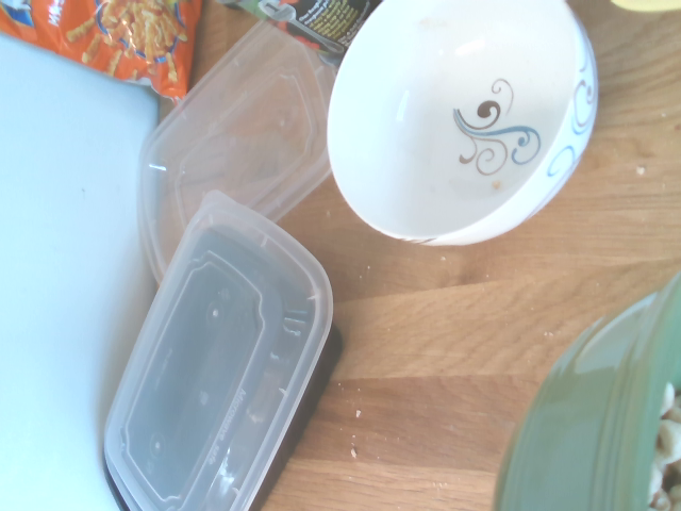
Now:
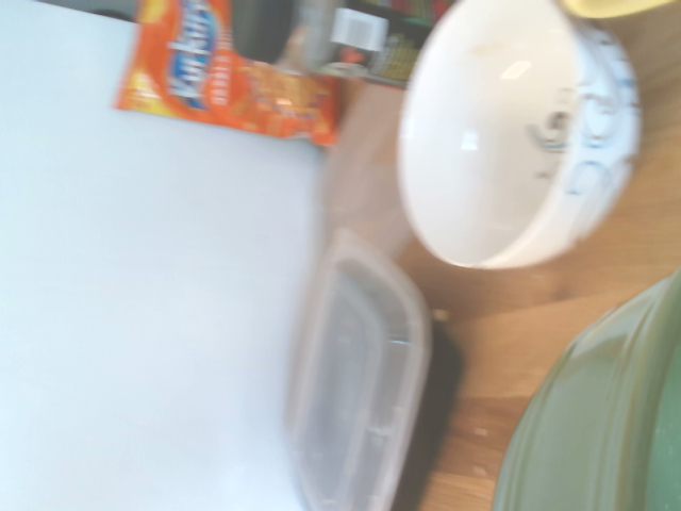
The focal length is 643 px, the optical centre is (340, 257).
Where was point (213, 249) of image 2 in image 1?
[20, 194]
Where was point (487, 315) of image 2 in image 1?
[379, 296]
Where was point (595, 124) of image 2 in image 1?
[582, 111]
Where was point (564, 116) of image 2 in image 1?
[495, 106]
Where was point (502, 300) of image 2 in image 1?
[399, 282]
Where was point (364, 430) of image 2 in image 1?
[237, 413]
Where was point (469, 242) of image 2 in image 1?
[401, 215]
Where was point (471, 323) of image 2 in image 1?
[358, 303]
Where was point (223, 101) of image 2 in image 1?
[56, 21]
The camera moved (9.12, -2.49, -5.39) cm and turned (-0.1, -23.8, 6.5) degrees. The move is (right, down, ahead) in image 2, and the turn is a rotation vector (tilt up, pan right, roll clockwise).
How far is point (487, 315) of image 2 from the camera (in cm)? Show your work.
Same point in image 1: (379, 296)
Lens distortion: small
Corrected for the turn = (379, 296) rotated by (0.1, 23.8, -6.5) degrees = (676, 278)
Shift in x = 676 - 487 = 189 px
Pixels from centre = 676 - 340 = 336 px
Depth = (focal length · move right - pixels from centre · move ahead) / shift = (643 · 9.12 - 336 · (-5.39)) / 189 = (5864.16 - (-1811.04)) / 189 = 7675.2 / 189 = 40.6 cm
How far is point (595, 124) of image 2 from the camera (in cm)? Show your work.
Same point in image 1: (582, 111)
Lens distortion: small
Corrected for the turn = (582, 111) rotated by (0.1, 23.8, -6.5) degrees = (942, 13)
Shift in x = 942 - 595 = 347 px
Pixels from centre = 942 - 340 = 602 px
Depth = (focal length · move right - pixels from centre · move ahead) / shift = (643 · 9.12 - 602 · (-5.39)) / 347 = (5864.16 - (-3244.78)) / 347 = 9108.94 / 347 = 26.3 cm
